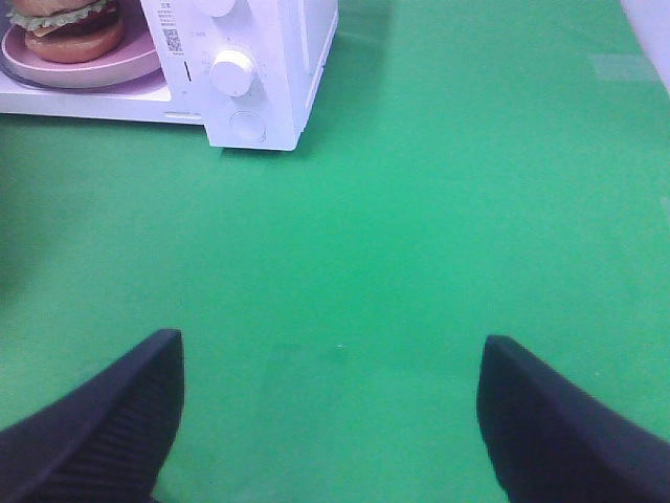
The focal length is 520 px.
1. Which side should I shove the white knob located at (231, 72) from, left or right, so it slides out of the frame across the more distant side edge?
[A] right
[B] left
B
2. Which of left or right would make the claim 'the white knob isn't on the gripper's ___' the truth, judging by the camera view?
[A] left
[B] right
B
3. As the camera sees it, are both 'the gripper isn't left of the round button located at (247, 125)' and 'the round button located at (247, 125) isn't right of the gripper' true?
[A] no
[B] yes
B
